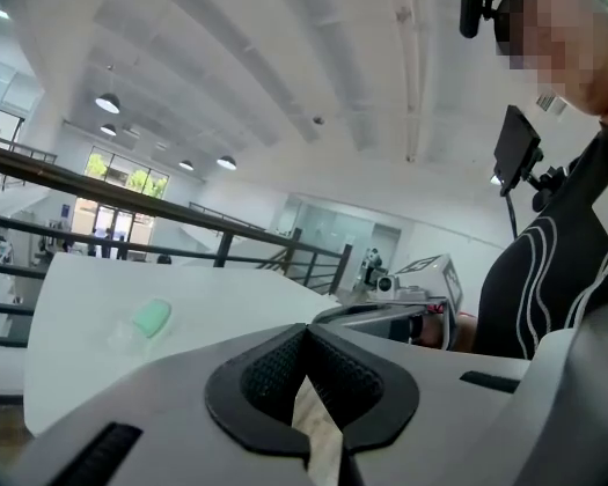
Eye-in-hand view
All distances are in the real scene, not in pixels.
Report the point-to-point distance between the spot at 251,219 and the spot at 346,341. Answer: ~5.36 m
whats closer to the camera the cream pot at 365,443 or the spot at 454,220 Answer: The camera can't see the cream pot from here.
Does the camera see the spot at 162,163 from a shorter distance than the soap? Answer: nope
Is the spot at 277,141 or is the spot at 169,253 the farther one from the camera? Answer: The spot at 277,141 is deeper.
